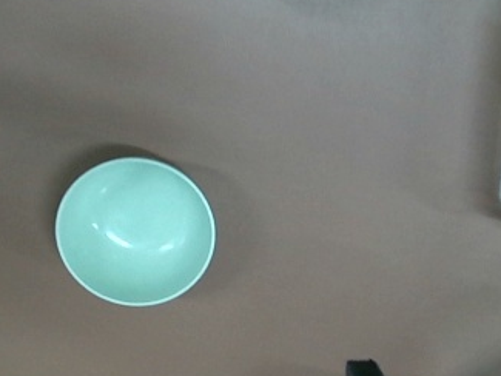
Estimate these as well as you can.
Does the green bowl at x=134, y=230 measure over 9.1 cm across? yep
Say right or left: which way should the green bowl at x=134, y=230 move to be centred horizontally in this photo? right
